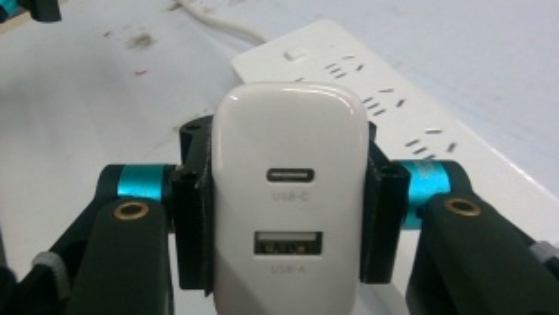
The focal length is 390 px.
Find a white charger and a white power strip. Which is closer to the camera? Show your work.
White charger: at (288, 142), depth ≈ 9.1 cm
White power strip: at (317, 55), depth ≈ 27.5 cm
Comparison: 9.1 < 27.5
Closer to the camera: white charger
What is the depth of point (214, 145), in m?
0.093
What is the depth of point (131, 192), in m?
0.090
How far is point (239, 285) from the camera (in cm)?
9.6
